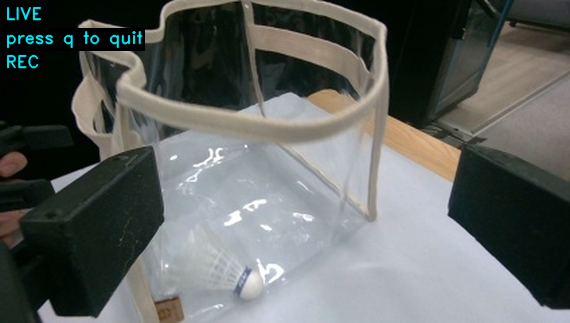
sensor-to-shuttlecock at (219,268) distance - 10 inches.
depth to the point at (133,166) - 3 inches.
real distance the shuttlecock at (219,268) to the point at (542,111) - 88 inches.
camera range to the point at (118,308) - 10 inches.
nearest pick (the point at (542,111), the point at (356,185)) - The point at (356,185).
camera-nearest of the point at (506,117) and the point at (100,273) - The point at (100,273).
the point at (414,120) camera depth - 62 inches.
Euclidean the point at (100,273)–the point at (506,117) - 85 inches.
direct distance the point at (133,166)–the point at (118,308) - 10 inches.
